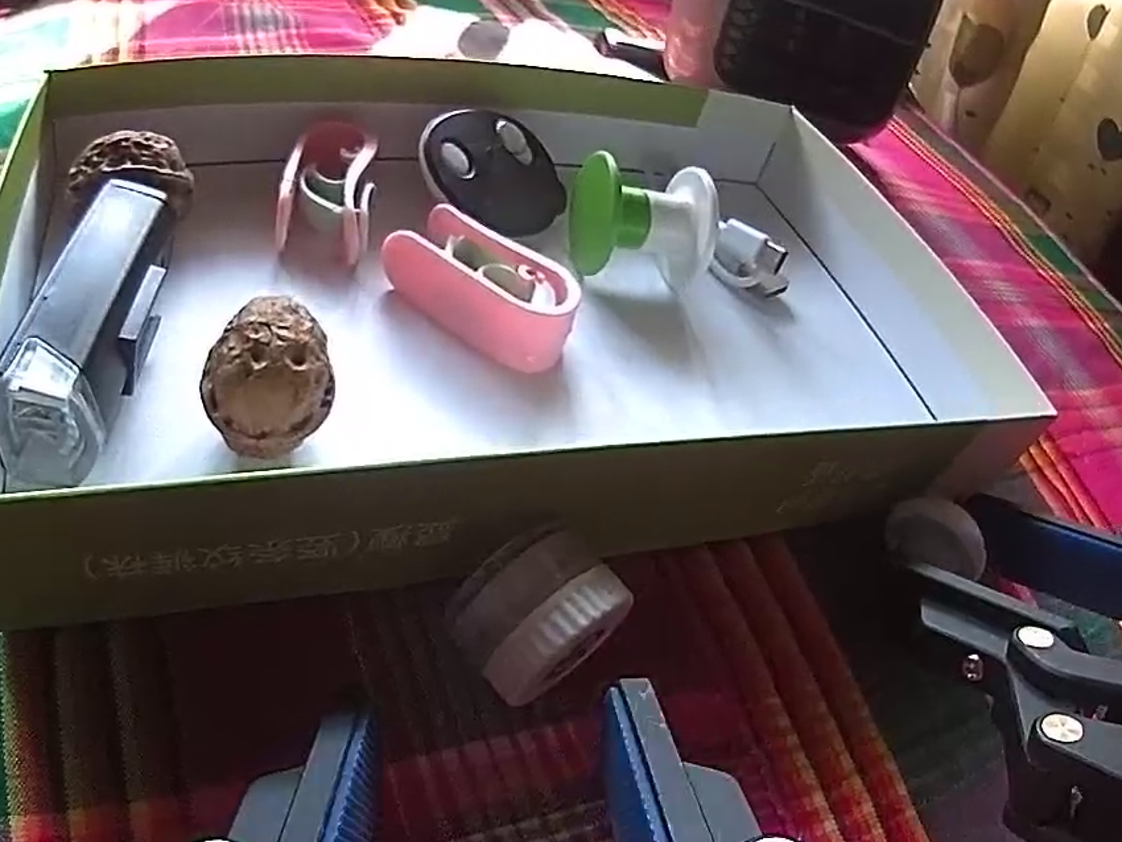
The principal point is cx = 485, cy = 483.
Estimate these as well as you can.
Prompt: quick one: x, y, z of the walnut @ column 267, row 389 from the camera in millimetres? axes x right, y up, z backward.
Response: (-37, 18, -133)

